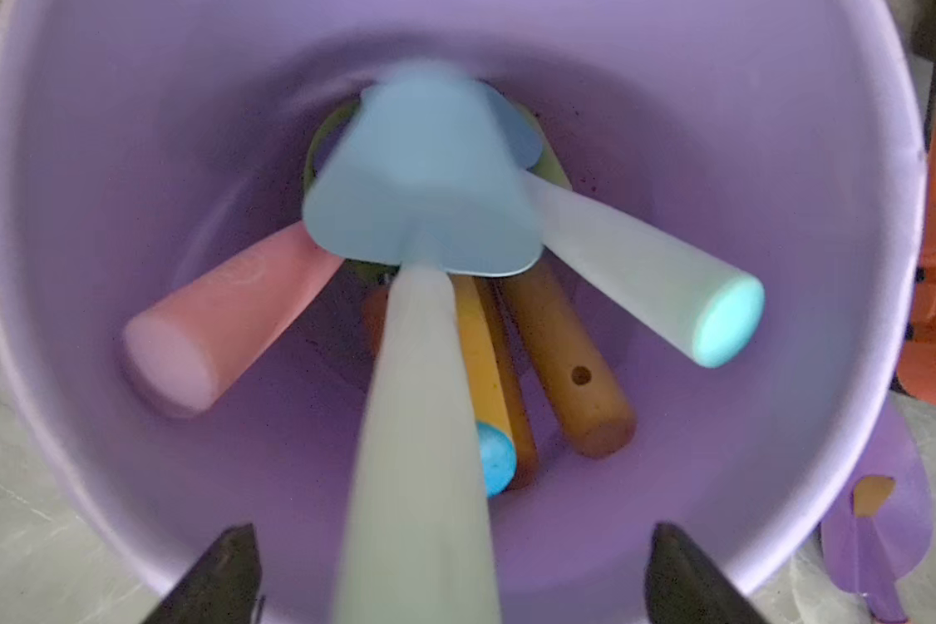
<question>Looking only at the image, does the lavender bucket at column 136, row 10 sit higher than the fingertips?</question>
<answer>yes</answer>
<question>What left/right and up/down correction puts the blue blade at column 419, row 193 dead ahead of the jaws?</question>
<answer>0.8 centimetres left, 2.7 centimetres up</answer>
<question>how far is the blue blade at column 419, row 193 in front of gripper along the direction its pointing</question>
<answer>roughly 8.9 centimetres</answer>
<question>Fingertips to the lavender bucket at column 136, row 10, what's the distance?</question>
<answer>roughly 13.4 centimetres</answer>
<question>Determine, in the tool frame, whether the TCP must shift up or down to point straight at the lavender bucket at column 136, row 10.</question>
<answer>up</answer>
